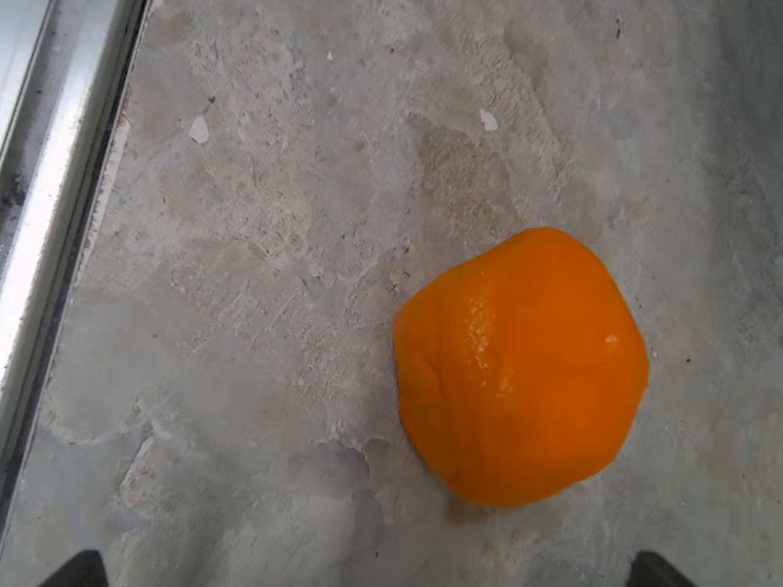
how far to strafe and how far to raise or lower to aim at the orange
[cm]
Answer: right 4.2, up 1.1
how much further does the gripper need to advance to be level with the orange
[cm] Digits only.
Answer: 5.6
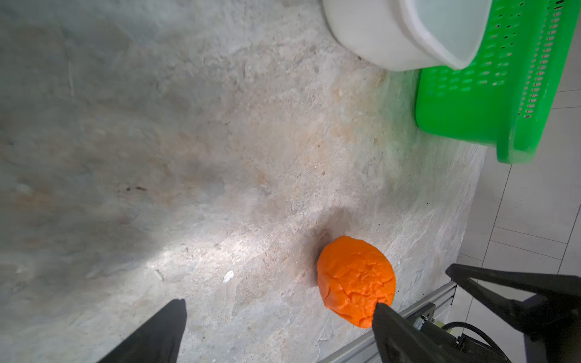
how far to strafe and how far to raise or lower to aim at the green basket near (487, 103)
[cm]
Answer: right 19.7, up 7.0
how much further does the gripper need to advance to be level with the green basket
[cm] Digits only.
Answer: 14.6
